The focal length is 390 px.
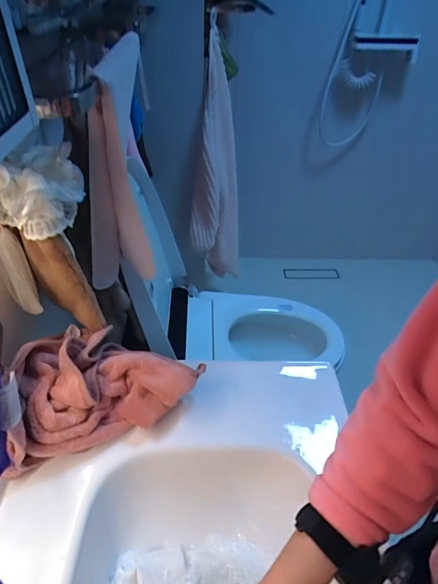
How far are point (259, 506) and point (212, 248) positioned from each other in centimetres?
108.1

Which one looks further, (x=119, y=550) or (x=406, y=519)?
(x=119, y=550)

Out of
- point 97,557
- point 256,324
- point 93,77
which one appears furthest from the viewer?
point 256,324

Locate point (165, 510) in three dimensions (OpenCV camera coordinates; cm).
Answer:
(-7.2, 29.9, 52.8)

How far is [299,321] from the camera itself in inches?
52.50

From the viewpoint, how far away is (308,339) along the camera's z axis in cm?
133.4

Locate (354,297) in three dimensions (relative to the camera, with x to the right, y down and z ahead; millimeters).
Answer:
(782, 34, 2229)

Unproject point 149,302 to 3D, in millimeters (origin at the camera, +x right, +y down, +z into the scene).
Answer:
(-155, 24, 856)

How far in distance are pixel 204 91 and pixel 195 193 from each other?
32.6cm

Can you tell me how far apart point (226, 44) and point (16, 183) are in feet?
3.10

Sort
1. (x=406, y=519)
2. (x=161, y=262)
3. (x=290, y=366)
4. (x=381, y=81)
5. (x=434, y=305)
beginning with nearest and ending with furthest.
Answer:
(x=434, y=305) → (x=406, y=519) → (x=290, y=366) → (x=161, y=262) → (x=381, y=81)

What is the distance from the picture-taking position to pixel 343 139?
2219 mm

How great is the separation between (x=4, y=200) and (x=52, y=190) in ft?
0.17

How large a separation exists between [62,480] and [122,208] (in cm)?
38.4

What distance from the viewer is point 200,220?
138.9cm

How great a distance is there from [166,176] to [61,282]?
2.535ft

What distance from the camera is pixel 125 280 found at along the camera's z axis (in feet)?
2.66

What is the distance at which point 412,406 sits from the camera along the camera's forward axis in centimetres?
32.4

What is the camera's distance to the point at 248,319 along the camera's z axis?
1333 mm

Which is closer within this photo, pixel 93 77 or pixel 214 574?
pixel 93 77

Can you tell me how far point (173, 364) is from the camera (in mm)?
530

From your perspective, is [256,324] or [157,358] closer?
[157,358]

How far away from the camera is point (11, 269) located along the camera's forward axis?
0.48 meters
